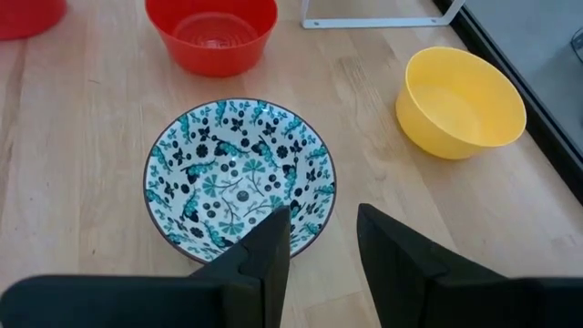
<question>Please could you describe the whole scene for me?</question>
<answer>Several bowls sit on a light wooden surface, with a flower-patterned one near the middle and plain coloured ones around it. Part of a white frame is visible at the top, and a dark edge runs down the right side. Black gripper fingers reach in from the bottom of the view.</answer>
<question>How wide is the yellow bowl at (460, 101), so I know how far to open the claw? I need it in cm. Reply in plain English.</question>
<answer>Measured across, the yellow bowl at (460, 101) comes to 11.6 cm.</answer>
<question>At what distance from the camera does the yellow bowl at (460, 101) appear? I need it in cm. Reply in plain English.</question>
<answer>The picture puts the yellow bowl at (460, 101) at a depth of 32.3 cm.</answer>
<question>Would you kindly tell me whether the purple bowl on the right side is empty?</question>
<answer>The bowl on the right is yellow rather than purple, and it looks empty.</answer>
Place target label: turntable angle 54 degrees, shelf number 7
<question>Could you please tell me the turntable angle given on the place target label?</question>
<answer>54 degrees</answer>
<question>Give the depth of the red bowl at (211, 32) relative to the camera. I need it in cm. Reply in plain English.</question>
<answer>The picture puts the red bowl at (211, 32) at a depth of 31.8 cm.</answer>
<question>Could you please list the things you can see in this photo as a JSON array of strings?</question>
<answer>["patterned bowl", "red bowl", "yellow bowl", "red object at the top left edge", "white bracket-like frame", "wooden tabletop", "black gripper fingers"]</answer>
